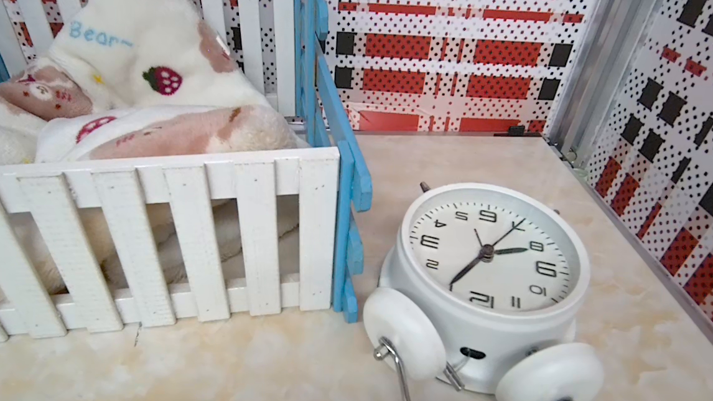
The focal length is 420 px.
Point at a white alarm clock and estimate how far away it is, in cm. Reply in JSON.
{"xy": [473, 306], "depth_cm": 20.4}
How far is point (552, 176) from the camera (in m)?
0.399
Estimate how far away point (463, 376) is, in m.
0.220
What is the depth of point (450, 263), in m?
0.234
